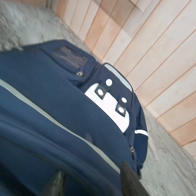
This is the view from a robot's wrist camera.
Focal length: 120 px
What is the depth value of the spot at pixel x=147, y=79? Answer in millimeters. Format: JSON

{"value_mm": 514}

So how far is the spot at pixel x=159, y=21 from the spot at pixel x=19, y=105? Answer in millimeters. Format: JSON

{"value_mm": 503}

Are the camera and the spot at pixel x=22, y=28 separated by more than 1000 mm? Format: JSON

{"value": false}

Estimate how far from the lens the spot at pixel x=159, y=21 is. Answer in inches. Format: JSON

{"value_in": 17.1}

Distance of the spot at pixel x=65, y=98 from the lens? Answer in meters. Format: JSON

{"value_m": 0.192}

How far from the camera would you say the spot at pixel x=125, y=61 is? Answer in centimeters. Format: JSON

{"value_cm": 54.1}

